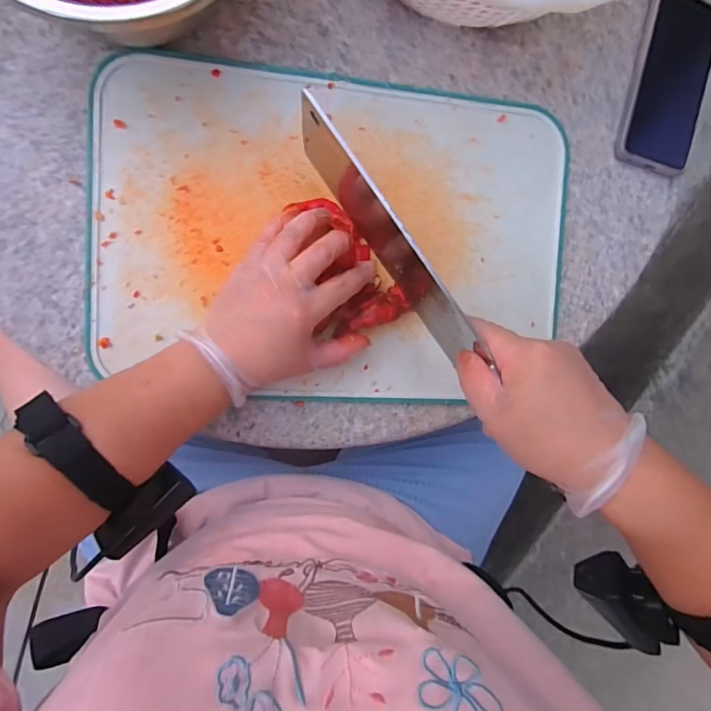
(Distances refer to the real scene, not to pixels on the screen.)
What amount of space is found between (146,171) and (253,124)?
93 mm

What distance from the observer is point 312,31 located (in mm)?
395

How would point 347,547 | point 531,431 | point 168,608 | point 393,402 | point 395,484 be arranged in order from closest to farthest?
point 168,608 → point 531,431 → point 347,547 → point 393,402 → point 395,484

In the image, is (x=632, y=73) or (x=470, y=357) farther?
(x=632, y=73)

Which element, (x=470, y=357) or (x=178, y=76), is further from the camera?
(x=178, y=76)

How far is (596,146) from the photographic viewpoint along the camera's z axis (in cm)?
44.8

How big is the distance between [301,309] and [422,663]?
21.8 cm

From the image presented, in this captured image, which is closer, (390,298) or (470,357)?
(470,357)

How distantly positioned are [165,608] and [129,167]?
31.7cm

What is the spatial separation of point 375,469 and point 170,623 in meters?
0.321

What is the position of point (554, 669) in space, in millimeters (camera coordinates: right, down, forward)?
(120, 189, 284)

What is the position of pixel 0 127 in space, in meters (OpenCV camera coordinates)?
(-0.268, -0.172, 0.355)

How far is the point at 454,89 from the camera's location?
421mm

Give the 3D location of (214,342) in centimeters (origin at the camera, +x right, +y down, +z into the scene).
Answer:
(-10.1, -1.0, 33.9)

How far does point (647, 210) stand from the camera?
46.4cm

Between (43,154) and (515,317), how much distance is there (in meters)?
0.416

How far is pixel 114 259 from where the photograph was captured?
372mm

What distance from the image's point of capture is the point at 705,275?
36.94 inches

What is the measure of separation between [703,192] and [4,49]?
1.390 meters

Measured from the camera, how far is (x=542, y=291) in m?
0.441

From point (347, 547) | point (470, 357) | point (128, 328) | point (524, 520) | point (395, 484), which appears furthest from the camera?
point (524, 520)

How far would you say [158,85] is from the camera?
371 mm

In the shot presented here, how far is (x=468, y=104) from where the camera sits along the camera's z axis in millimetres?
415
